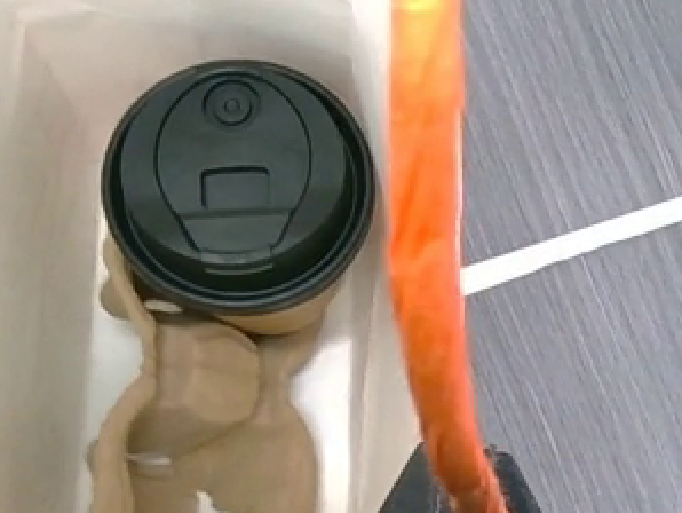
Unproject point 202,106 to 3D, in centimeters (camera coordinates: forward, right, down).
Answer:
(30.7, -4.3, -4.7)

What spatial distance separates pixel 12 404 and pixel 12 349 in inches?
0.78

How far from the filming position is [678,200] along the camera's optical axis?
18.26 inches

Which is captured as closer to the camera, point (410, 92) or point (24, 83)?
point (410, 92)

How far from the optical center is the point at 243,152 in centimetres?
30.2

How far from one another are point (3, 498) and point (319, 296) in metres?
0.131

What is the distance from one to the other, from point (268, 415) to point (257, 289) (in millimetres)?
86

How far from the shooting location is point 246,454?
0.367 metres

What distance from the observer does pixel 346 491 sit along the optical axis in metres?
0.383

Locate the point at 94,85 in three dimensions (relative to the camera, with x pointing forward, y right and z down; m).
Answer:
(0.344, -0.085, -0.059)

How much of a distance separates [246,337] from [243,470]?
2.17 inches

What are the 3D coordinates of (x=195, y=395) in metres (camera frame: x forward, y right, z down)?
(0.345, -0.054, 0.052)

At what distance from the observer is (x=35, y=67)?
0.320m

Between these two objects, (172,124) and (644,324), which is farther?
(644,324)

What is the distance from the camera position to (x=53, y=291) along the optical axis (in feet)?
1.189

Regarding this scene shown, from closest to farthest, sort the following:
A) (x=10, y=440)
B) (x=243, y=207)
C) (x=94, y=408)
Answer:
(x=243, y=207) → (x=10, y=440) → (x=94, y=408)

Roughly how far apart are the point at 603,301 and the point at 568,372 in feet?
0.139

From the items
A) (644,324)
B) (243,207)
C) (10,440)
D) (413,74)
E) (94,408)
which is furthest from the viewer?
(644,324)

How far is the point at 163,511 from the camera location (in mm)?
359

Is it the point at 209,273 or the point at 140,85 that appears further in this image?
the point at 140,85

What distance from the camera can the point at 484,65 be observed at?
47.1 centimetres

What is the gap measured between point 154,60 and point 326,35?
0.065 m

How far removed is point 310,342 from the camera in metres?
0.385
